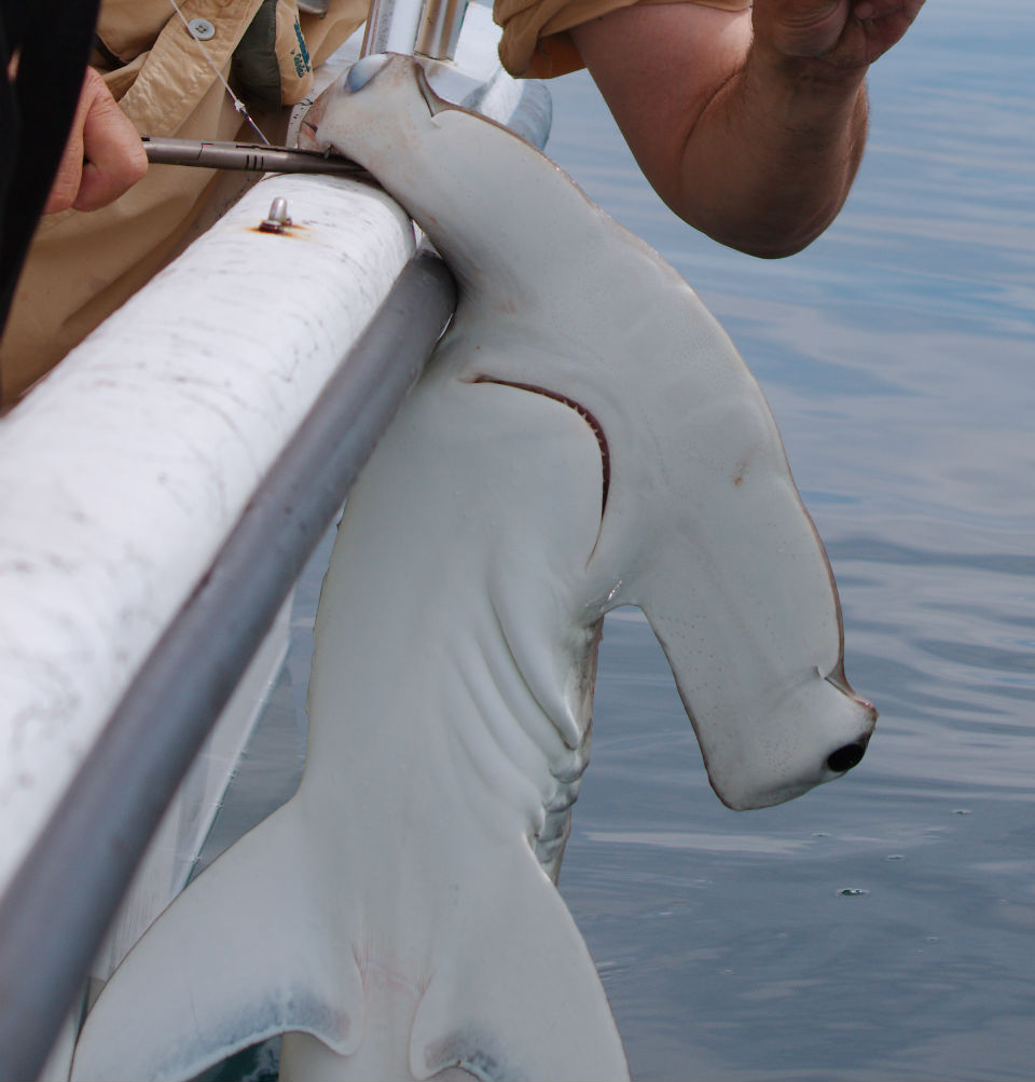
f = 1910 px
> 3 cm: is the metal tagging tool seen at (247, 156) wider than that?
No
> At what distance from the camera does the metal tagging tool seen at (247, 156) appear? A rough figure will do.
Maybe 1.29 m.
